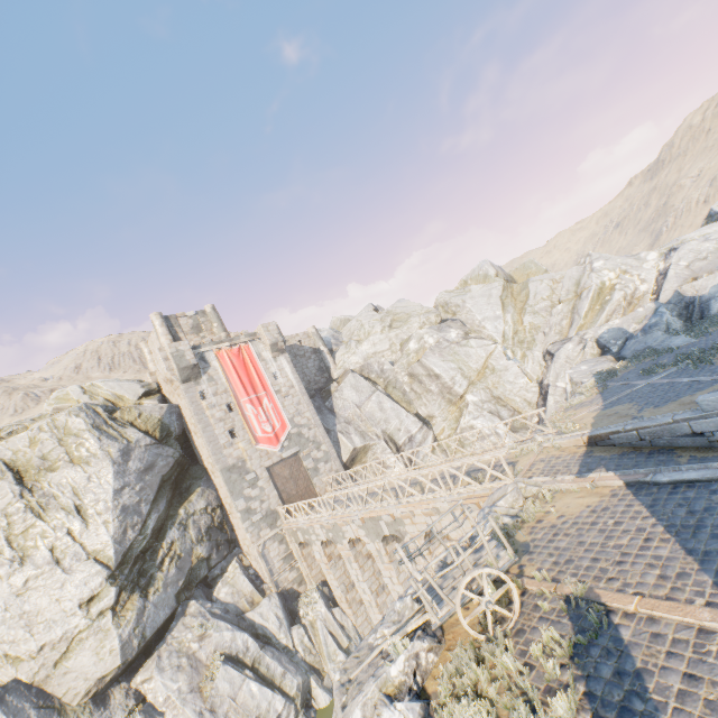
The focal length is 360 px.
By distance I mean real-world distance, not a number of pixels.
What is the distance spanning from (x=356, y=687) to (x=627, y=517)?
663 cm

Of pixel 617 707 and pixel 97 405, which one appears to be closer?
pixel 617 707

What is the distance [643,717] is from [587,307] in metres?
27.9

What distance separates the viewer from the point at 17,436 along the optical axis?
832 inches

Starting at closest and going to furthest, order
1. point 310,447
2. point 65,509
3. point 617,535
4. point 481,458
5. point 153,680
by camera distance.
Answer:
point 617,535 → point 481,458 → point 153,680 → point 65,509 → point 310,447

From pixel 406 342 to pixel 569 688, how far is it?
3212cm

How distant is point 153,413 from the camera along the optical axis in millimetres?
25094

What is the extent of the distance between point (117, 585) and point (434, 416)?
24.9m

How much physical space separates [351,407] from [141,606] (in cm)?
2013

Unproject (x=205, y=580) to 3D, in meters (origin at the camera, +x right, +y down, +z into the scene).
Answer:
(-9.74, 14.10, 22.84)

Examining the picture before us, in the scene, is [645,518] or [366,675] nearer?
[366,675]

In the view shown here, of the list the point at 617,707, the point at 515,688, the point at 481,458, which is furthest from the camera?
the point at 481,458

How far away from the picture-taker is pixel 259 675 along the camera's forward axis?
18844mm

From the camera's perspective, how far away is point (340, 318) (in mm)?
47625

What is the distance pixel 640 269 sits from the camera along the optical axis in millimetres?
26031

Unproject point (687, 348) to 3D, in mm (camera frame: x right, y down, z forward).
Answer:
(16539, -537, 18094)

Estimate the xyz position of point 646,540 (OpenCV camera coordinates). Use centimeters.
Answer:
(565, 355, 704)

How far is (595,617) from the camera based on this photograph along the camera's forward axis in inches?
228

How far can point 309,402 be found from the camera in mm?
30391

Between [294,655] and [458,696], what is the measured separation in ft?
63.6

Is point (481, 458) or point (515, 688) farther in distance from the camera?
point (481, 458)

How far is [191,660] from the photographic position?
1859 centimetres

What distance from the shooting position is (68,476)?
66.1 ft
